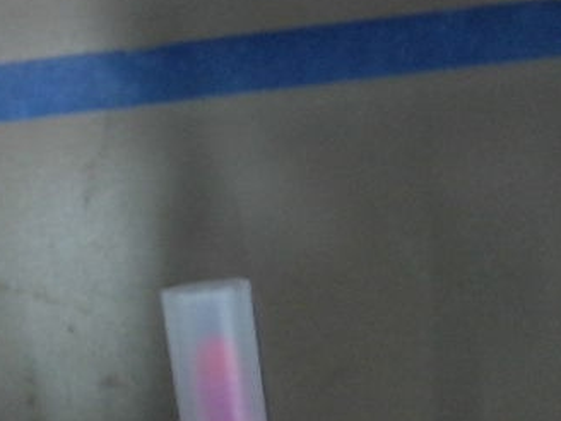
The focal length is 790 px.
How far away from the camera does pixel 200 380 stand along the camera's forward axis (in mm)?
135

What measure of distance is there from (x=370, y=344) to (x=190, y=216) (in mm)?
39

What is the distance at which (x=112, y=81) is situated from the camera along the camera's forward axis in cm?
13.9

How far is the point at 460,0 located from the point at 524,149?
2.8 cm

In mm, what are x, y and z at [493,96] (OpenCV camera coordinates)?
(36, -19, 143)

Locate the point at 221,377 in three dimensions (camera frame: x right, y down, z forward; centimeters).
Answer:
(-1.0, 2.9, 13.5)

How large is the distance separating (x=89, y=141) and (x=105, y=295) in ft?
0.091

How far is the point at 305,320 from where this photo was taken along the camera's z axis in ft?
0.464

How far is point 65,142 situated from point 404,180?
0.060 meters

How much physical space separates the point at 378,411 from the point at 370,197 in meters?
0.039

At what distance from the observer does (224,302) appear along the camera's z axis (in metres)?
0.136

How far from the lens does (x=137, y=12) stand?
13.8cm

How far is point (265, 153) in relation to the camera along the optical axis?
140mm

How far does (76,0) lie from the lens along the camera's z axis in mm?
138

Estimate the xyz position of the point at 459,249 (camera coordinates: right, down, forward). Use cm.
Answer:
(3.1, 0.7, 14.3)

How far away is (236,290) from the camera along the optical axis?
139mm

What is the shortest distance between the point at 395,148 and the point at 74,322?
0.214 ft

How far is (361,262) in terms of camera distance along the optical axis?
0.142 m
